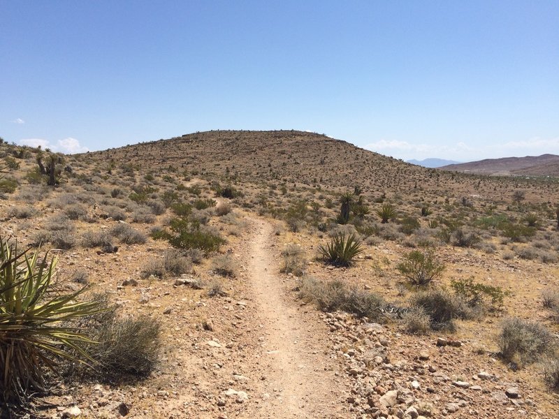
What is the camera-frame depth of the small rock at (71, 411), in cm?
312.7
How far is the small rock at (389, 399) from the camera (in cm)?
418.8
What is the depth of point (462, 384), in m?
4.559
